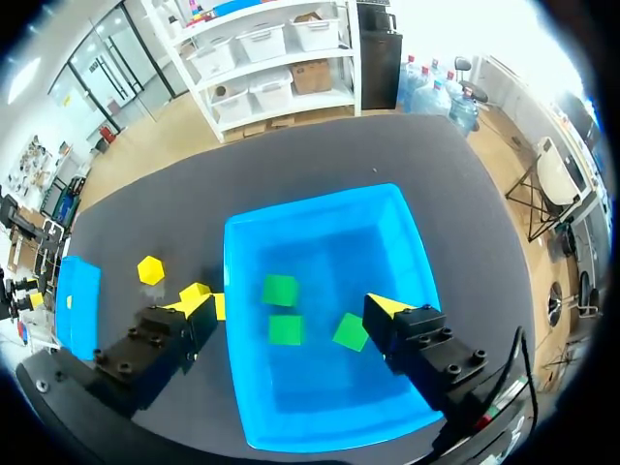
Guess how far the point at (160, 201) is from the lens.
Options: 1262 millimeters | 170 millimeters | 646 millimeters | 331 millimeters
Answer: 331 millimeters
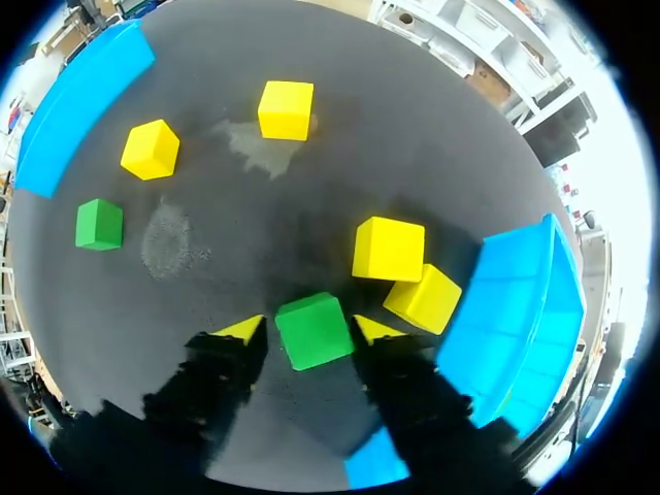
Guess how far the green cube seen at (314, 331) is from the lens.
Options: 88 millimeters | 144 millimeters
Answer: 88 millimeters
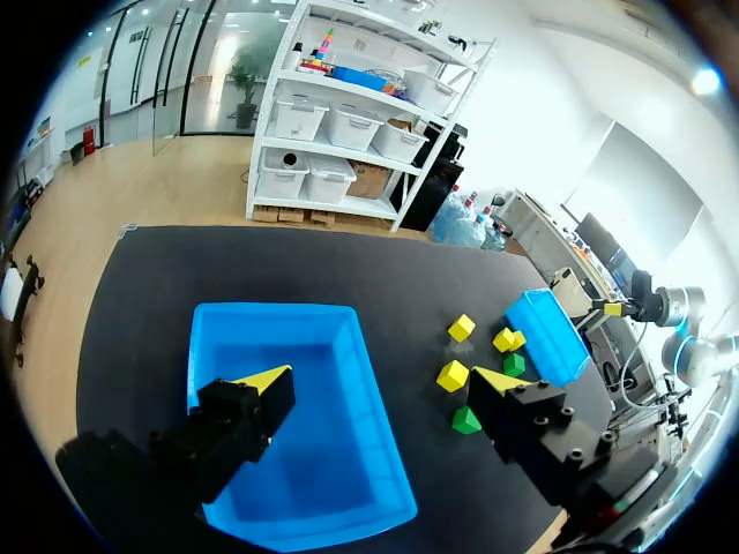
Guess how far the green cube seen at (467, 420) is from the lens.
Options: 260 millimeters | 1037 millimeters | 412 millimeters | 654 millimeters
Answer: 260 millimeters
